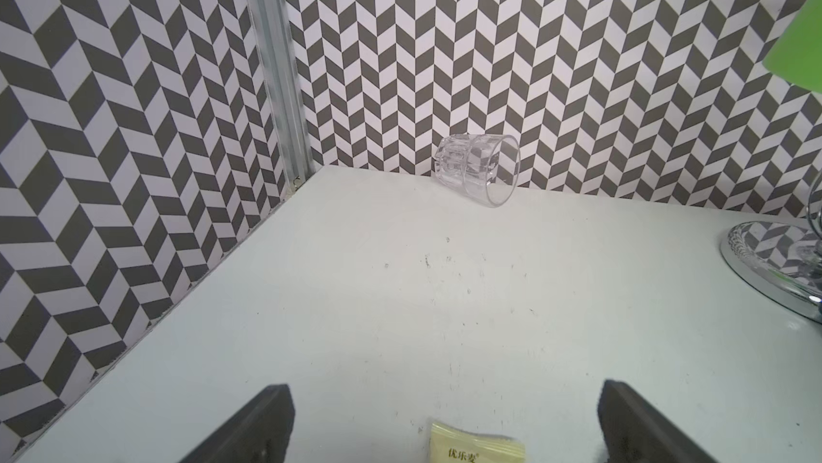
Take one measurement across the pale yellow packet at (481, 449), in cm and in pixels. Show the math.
True span ≈ 6.0 cm
Endpoints: (428, 448), (524, 450)
Span in pixels = √((524 - 428)² + (450 - 448)²) = 96 px
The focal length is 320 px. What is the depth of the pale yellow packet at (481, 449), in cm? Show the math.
Depth = focal length × true span / span in pixels = 320 × 6.0 / 96 = 20.0 cm
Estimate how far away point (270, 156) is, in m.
0.51
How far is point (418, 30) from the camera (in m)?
0.44
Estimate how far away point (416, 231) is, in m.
0.40
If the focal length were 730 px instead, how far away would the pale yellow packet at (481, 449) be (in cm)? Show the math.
Depth = focal length × true span / span in pixels = 730 × 6.0 / 96 = 45.6 cm
